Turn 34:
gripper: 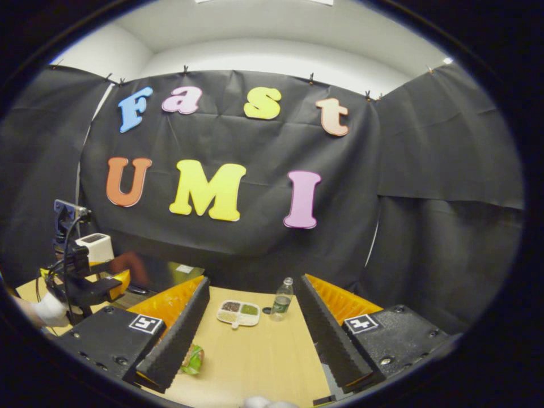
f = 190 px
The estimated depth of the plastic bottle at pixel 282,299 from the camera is 54.5 cm.
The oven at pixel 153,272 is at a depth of 45.3 cm.
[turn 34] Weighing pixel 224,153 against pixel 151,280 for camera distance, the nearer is pixel 151,280.
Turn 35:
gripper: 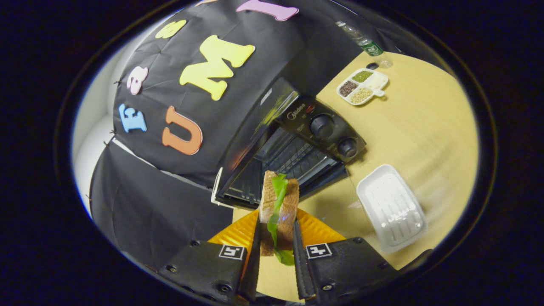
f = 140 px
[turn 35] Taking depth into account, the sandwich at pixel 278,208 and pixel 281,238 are 3.1 cm apart.
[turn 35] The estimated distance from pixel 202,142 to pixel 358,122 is 73.1 cm.
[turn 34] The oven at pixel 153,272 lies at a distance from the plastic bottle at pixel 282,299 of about 44.5 cm.
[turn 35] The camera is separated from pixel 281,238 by 9.3 cm.
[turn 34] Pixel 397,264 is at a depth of 64.5 cm.
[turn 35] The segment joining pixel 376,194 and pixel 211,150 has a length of 76.7 cm.
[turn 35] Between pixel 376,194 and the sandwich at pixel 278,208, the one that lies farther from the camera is pixel 376,194.
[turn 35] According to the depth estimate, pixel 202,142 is 68.3 cm from the camera.
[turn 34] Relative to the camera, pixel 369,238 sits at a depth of 86.6 cm.
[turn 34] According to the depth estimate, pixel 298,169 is 83.4 cm from the camera.
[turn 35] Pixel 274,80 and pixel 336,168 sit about 47.2 cm from each other.
